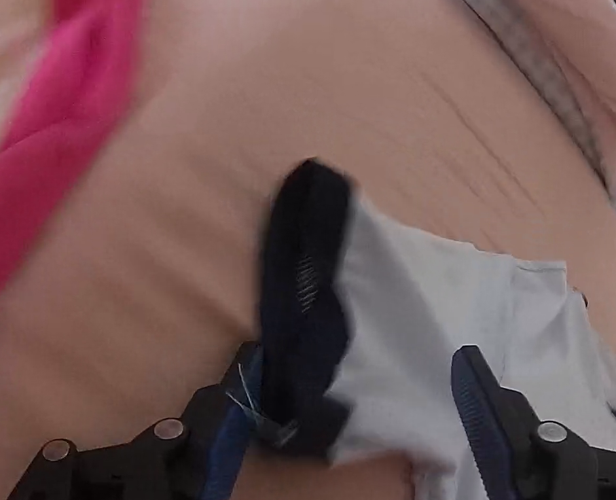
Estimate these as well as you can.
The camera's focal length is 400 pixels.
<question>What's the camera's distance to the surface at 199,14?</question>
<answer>About 17.5 cm</answer>
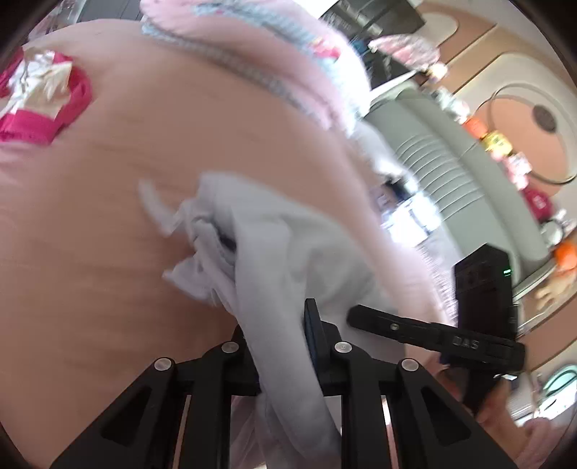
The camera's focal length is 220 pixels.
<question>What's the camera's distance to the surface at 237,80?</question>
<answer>About 52.1 cm</answer>
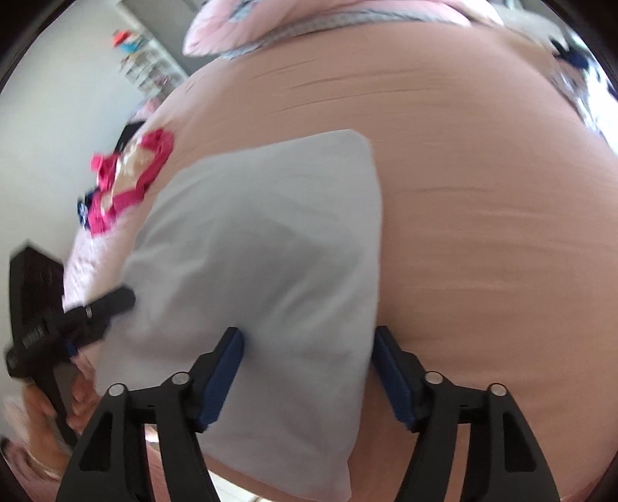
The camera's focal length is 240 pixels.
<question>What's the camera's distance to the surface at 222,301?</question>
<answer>About 12.4 cm</answer>
